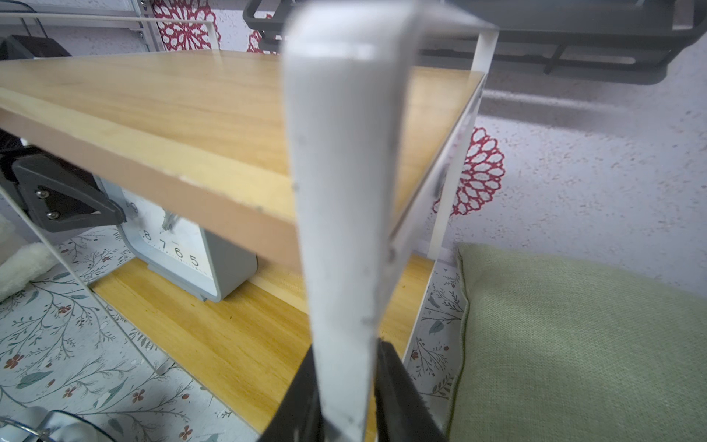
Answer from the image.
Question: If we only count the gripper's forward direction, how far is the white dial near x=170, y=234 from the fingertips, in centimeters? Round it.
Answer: 13

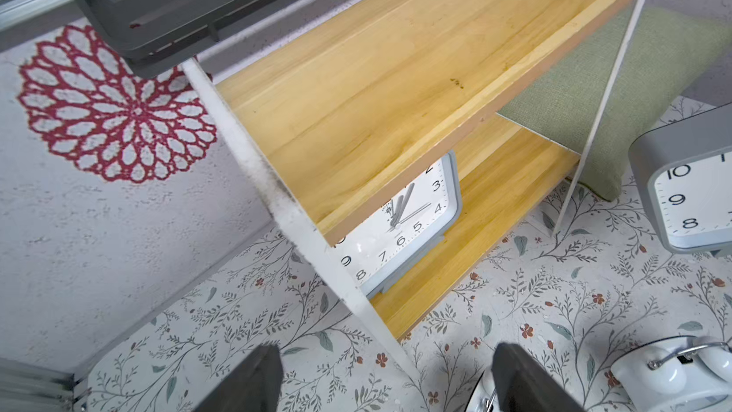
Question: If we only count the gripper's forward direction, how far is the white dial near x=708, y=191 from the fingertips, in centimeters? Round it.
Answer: 13

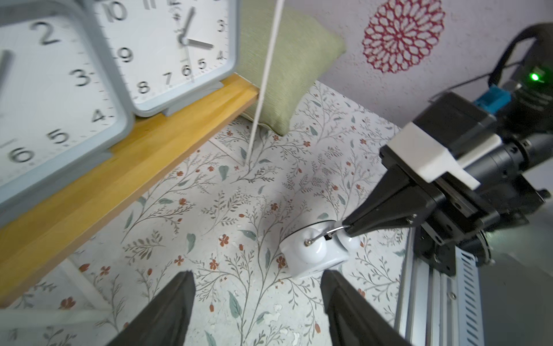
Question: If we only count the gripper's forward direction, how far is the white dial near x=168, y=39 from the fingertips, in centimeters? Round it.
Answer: 13

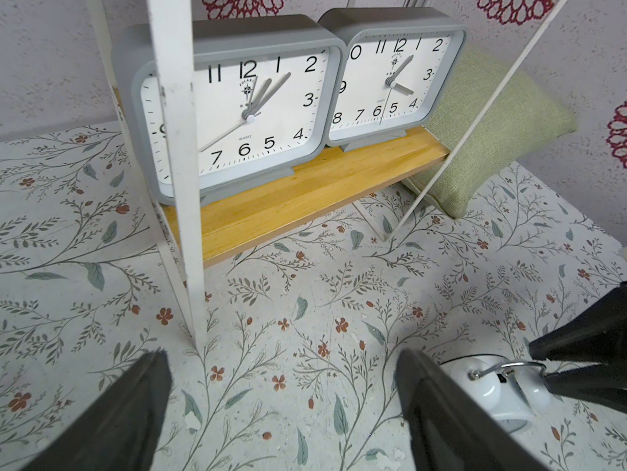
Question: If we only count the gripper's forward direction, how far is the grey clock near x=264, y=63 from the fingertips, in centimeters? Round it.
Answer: 14

